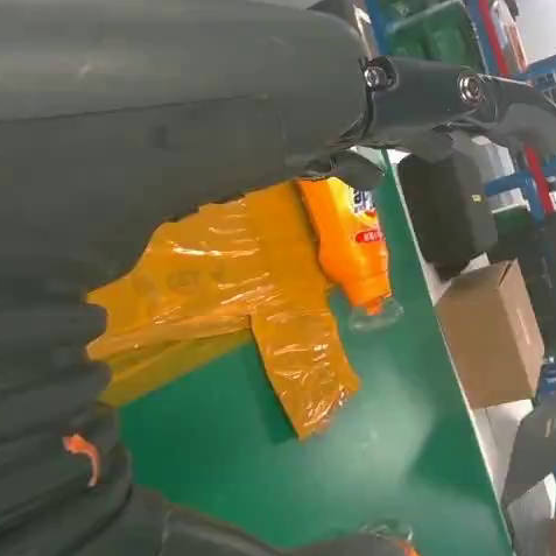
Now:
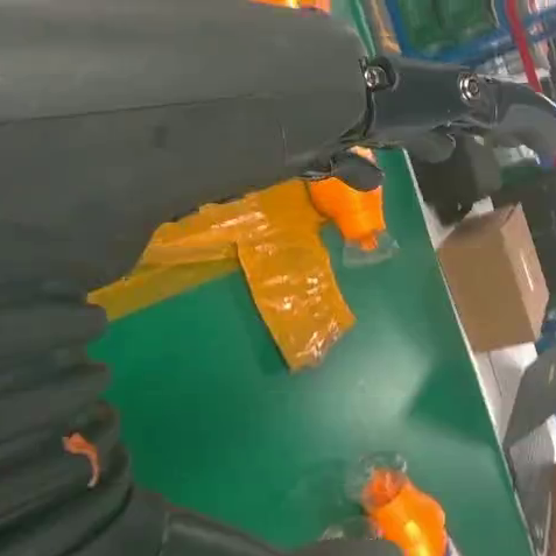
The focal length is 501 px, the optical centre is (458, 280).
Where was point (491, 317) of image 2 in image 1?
[488, 373]
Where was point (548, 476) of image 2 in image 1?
[546, 532]
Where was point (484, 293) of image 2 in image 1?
[482, 349]
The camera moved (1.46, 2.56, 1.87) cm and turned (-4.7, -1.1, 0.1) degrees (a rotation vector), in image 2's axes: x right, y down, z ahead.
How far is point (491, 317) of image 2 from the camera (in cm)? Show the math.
Same point in image 1: (488, 373)
Lens distortion: small
Without the rotation = (488, 373) rotated by (4.7, 1.1, -0.1) degrees = (497, 331)
Parallax in y = 331 - 317 = 14 px
Pixels from centre = 331 - 280 = 51 px
Depth = (focal length × move down - pixels from centre × move ahead) / parallax = (501 × 2.56 - 51 × 1.87) / 14 = (1282.56 - 95.37) / 14 = 1187.19 / 14 = 84.8 cm
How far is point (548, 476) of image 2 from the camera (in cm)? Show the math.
Same point in image 1: (546, 532)
Lens distortion: small
Without the rotation = (546, 532) rotated by (4.7, 1.1, -0.1) degrees = (553, 483)
Parallax in y = 483 - 476 = 7 px, too small to triangulate
Estimated depth ≈ 110.9 cm
